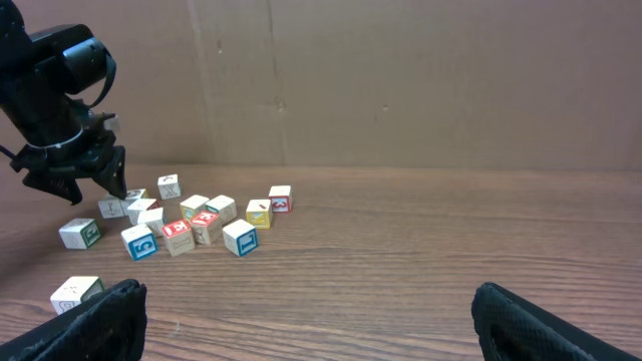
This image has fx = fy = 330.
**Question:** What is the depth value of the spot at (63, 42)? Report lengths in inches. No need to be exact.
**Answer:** I'd estimate 14in.

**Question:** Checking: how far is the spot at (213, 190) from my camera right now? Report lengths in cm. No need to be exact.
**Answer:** About 57cm.

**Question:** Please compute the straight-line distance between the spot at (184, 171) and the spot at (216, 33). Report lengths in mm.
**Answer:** Approximately 272mm.

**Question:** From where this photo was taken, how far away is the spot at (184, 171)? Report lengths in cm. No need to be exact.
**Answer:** The spot at (184, 171) sits about 65cm away.

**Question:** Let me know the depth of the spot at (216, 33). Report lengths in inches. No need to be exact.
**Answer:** Looks like 22in.

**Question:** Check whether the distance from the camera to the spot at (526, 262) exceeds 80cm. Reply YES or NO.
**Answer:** NO.

